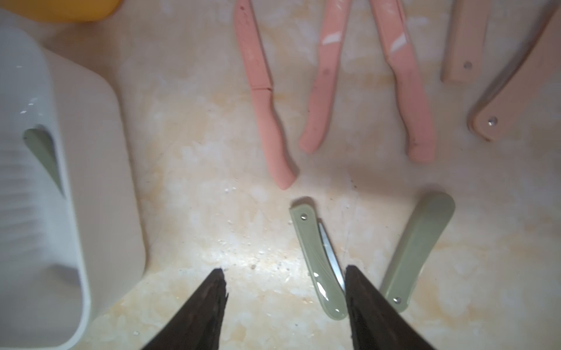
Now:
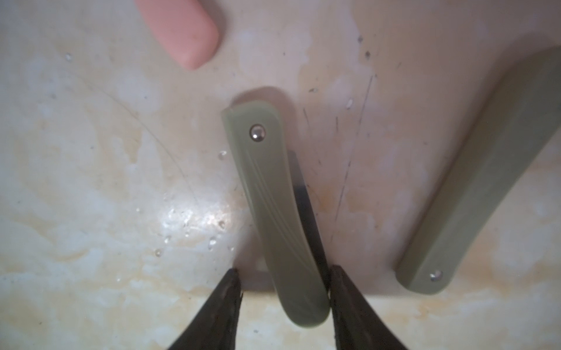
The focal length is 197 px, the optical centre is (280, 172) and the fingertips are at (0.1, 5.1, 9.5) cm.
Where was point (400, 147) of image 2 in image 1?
[374, 227]
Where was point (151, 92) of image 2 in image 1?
[264, 194]
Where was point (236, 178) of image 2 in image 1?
[295, 234]
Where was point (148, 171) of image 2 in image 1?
[257, 226]
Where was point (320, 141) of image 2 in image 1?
[334, 221]
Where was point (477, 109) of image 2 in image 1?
[410, 214]
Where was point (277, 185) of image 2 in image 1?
[313, 240]
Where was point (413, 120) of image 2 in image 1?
[379, 215]
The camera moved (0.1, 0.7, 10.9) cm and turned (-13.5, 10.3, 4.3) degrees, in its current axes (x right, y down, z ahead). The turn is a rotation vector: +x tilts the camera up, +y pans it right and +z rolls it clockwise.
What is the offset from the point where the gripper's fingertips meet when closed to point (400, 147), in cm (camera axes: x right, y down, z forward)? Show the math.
Same point in image 1: (374, 227)
Lens distortion: small
With the camera's turn undone = (374, 227) rotated by (13.5, -10.3, -4.3) degrees = (333, 172)
Disparity in x = 333 - 400 = -67 px
Pixels from centre = 333 - 280 = 53 px
Depth = (focal length * move right - pixels from centre * move ahead) / disparity = (197 * 0.1 - 53 * 10.9) / (-67) = (19.7 - 577.7) / (-67) = -558 / (-67) = 8.3 cm
Right of the camera = (x - centre x) * depth / focal length = (400 - 280) * 8.3 / 197 = 5.1 cm
Down from the camera = (y - centre y) * depth / focal length = (147 - 172) * 8.3 / 197 = -1.1 cm
From the fingertips = (right, down, depth) - fingertips = (5.1, -1.1, 8.3) - (0.1, 5.1, 9.5) = (5.0, -6.2, -1.2) cm
Is that point where the fingertips would close? no
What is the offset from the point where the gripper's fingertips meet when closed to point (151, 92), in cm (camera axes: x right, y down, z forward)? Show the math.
Same point in image 1: (264, 194)
Lens distortion: small
With the camera's turn undone = (264, 194) rotated by (13.5, -10.3, -4.3) degrees = (227, 150)
Disparity in x = 227 - 151 = 76 px
Pixels from centre = 227 - 280 = -53 px
Depth = (focal length * move right - pixels from centre * move ahead) / disparity = (197 * 0.1 - (-53) * 10.9) / 76 = (19.7 - (-577.7)) / 76 = 597.4 / 76 = 7.9 cm
Right of the camera ≈ -5.2 cm
Down from the camera ≈ -3.0 cm
From the fingertips = (right, down, depth) - fingertips = (-5.2, -3.0, 7.9) - (0.1, 5.1, 9.5) = (-5.3, -8.1, -1.6) cm
Is that point where the fingertips would close? no
